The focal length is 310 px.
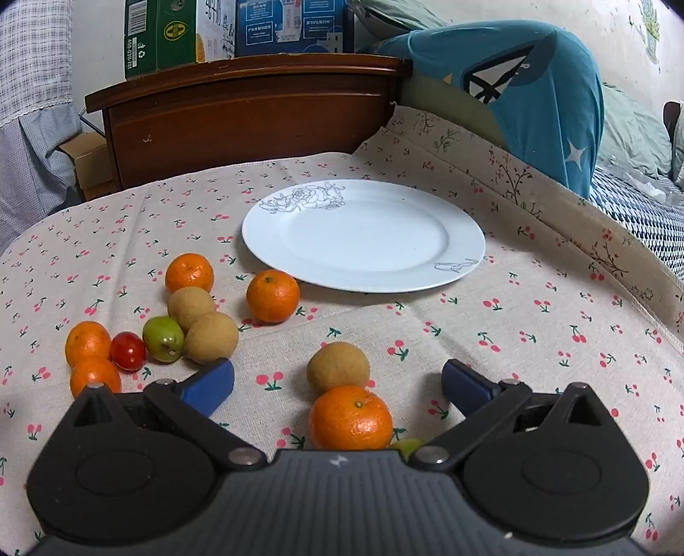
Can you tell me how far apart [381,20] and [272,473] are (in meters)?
0.625

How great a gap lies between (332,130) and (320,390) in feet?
1.356

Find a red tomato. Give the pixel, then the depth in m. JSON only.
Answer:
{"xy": [128, 350], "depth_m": 0.137}

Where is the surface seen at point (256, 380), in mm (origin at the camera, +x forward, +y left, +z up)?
(149, 40, -46)

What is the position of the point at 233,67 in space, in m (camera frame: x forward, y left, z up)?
(0.334, 0.138, 0.291)

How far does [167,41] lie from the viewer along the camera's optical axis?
284mm

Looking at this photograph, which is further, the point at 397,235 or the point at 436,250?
the point at 397,235

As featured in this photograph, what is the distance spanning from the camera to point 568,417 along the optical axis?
63 mm

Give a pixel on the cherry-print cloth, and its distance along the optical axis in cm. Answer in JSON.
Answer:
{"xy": [534, 342], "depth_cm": 16.7}

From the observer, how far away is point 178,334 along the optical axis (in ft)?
0.497

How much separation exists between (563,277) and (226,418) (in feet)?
0.884

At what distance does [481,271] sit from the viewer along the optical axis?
0.225 metres

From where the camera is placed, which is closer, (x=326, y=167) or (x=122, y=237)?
(x=122, y=237)

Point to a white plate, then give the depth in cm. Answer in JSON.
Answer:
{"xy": [364, 235], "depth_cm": 26.0}

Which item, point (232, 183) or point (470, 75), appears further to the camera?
point (232, 183)

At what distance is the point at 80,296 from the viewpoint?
7.55 inches

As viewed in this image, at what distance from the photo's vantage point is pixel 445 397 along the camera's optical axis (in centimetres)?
14.0

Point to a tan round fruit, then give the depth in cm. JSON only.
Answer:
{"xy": [337, 367], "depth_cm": 13.3}

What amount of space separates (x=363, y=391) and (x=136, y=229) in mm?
280

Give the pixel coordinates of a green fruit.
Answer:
(406, 445)

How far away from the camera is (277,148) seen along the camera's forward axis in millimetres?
437

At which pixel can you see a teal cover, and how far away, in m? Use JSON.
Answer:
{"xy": [534, 86], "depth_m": 0.198}

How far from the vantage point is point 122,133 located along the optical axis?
34.8 centimetres
